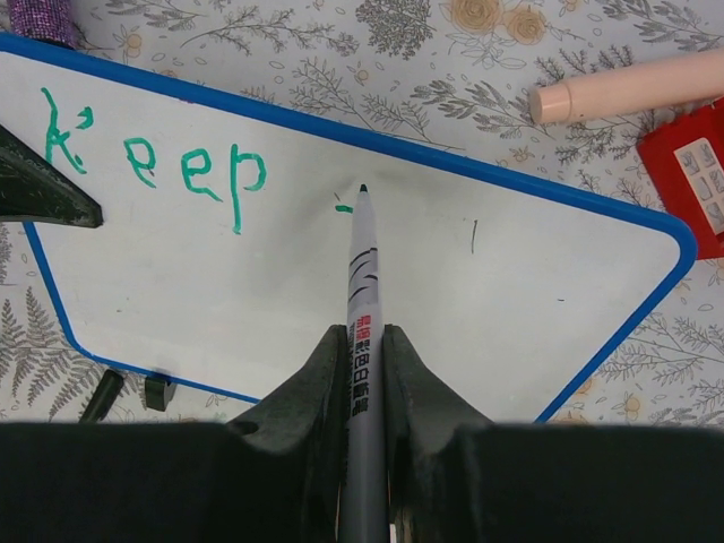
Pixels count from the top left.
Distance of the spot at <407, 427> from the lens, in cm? 7.5 centimeters
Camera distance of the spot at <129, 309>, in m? 0.276 meters
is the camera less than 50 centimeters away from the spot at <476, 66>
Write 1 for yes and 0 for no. 1
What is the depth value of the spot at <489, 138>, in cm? 36.5 centimeters
